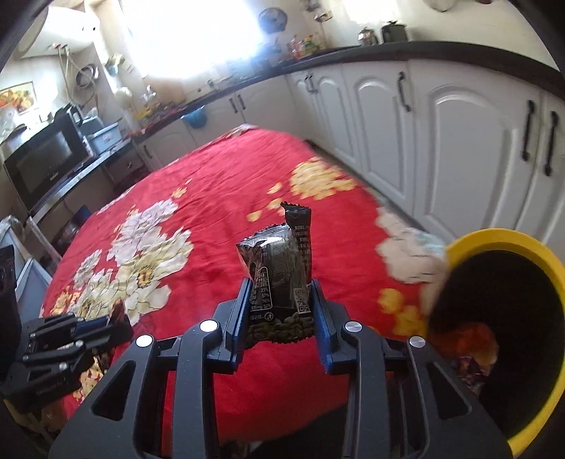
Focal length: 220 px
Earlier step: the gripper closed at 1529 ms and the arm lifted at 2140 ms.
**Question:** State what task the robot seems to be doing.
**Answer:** Putting wrappers in a bin.

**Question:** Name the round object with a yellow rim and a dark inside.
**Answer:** It looks like an open bin or bucket.

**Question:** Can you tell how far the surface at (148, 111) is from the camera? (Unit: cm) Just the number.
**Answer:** 150.5

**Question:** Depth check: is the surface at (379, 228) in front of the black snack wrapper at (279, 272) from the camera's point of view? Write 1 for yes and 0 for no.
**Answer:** 0

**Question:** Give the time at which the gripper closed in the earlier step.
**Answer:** The gripper closed at 1529 ms.

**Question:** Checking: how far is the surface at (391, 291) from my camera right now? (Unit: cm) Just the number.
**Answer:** 13.4

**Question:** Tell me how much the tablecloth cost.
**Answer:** Can't tell from the photo.

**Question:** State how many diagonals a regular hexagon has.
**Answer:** A regular hexagon has nine diagonals.

